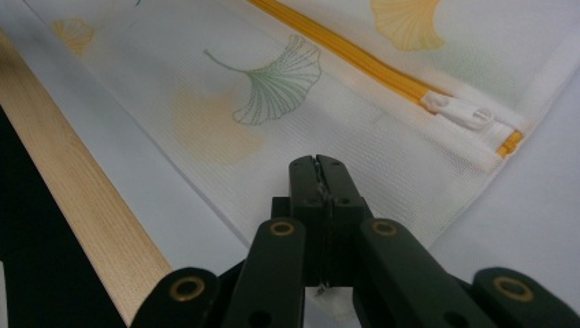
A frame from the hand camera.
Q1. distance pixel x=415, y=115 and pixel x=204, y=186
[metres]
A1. 0.091 m

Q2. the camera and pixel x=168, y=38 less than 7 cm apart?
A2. no

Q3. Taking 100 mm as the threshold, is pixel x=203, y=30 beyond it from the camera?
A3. yes

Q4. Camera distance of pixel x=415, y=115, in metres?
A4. 0.119 m

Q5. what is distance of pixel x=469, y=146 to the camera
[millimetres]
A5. 110 mm

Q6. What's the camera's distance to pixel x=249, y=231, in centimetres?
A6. 11.3 cm

